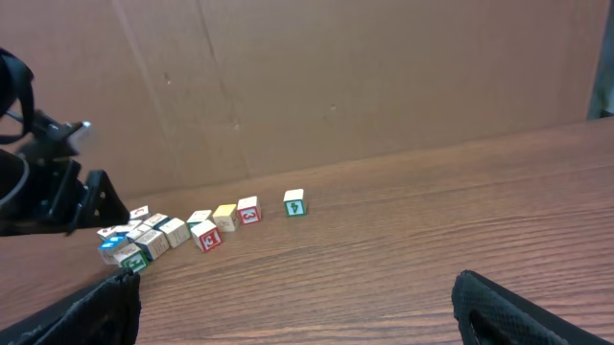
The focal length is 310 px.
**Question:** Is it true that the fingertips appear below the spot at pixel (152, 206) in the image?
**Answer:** Yes.

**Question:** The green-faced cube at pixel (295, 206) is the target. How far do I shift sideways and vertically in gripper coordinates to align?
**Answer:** Aligning the claw with the green-faced cube at pixel (295, 206) in the gripper's own frame takes 17 mm to the left and 176 mm down.

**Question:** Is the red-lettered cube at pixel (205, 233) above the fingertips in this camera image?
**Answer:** Yes.

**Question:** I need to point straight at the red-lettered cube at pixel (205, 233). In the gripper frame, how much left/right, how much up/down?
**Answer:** It's 141 mm to the left and 190 mm down.

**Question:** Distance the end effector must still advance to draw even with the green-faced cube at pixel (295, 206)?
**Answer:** Something like 340 mm.

